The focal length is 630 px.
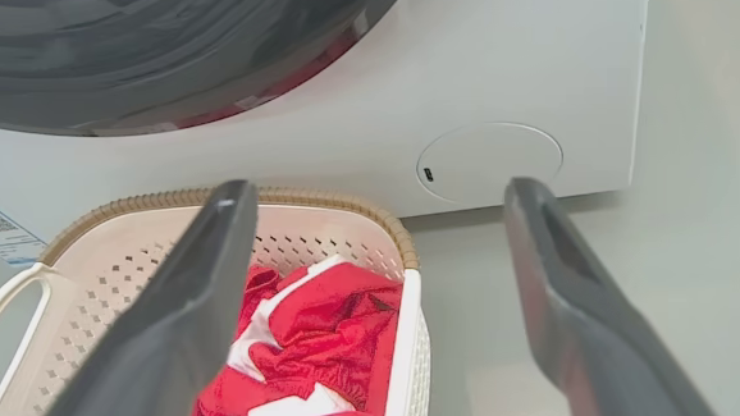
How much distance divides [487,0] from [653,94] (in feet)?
1.01

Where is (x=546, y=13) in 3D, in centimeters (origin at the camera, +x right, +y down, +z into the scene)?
(11.1, -12.2, 38.5)

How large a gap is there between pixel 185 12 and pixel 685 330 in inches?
16.39

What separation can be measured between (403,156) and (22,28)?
0.879 feet

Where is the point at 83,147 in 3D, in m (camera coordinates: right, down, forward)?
(-0.215, -0.046, 0.485)

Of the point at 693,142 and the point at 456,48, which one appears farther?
the point at 693,142

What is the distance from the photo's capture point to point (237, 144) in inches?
18.74

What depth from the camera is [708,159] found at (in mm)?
546

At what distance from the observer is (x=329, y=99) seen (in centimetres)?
44.1

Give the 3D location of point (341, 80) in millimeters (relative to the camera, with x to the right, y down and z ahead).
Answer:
(-19, -87, 427)

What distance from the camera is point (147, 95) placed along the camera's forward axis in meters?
0.40

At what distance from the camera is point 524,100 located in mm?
446

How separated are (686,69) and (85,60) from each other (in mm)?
542

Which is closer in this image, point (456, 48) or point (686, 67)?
point (456, 48)

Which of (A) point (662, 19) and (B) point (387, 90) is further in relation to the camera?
(A) point (662, 19)

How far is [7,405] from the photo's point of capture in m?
0.44

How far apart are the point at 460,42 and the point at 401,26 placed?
0.135 feet

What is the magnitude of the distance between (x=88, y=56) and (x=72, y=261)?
0.18m

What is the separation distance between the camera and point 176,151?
1.587 feet

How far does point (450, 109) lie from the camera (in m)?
0.45

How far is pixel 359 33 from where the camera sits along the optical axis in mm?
365
